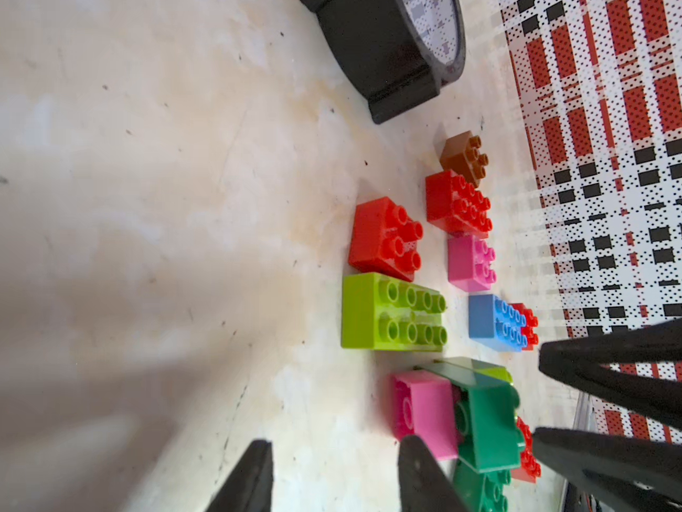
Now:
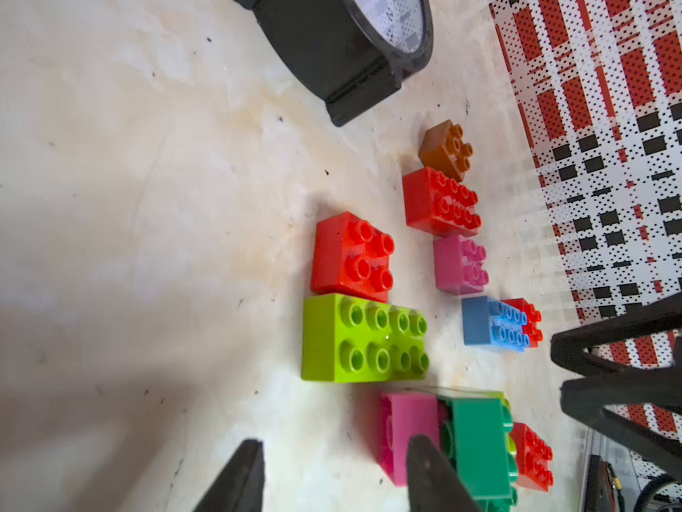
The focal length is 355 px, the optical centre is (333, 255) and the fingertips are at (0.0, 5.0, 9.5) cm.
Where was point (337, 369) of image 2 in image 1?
[376, 336]
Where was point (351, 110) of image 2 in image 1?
[391, 110]
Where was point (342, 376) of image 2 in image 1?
[379, 343]
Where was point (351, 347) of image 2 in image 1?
[388, 319]
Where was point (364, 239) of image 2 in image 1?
[400, 222]
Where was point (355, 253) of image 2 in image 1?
[392, 233]
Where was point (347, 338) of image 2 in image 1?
[384, 311]
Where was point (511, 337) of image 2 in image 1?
[512, 335]
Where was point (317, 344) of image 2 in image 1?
[356, 313]
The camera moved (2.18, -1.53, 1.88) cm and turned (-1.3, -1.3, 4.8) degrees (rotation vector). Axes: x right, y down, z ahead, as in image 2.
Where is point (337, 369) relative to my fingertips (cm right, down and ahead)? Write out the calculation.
In image 1: (376, 336)
Lens distortion: small
Without the rotation = (376, 336) rotated by (1.3, 1.3, -4.8) degrees = (390, 324)
Disparity in x = 390 − 337 = 53 px
Pixels from centre = 390 − 333 = 57 px
Depth = (focal length × move right − pixels from centre × move ahead) / disparity = (355 × 2.18 − 57 × 1.88) / 53 = (773.9 − 107.16) / 53 = 666.74 / 53 = 12.6 cm
Right of the camera ≈ 0.2 cm
Down from the camera ≈ 3.8 cm
From the fingertips = (right, down, depth) − fingertips = (0.2, 3.8, 12.6) − (0.0, 5.0, 9.5) = (0.2, -1.2, 3.1) cm
Would closing now pinch that exact spot? no
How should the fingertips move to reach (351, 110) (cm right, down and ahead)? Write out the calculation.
In image 1: (391, 110)
Lens distortion: small
Without the rotation = (391, 110) rotated by (1.3, 1.3, -4.8) degrees = (387, 95)
Disparity in x = 387 − 351 = 36 px
Pixels from centre = 387 − 333 = 54 px
Depth = (focal length × move right − pixels from centre × move ahead) / disparity = (355 × 2.18 − 54 × 1.88) / 36 = (773.9 − 101.52) / 36 = 672.38 / 36 = 18.7 cm
Right of the camera ≈ 1.0 cm
Down from the camera ≈ -7.2 cm
From the fingertips = (right, down, depth) − fingertips = (1.0, -7.2, 18.7) − (0.0, 5.0, 9.5) = (1.0, -12.2, 9.2) cm
Would closing now pinch that exact spot? no
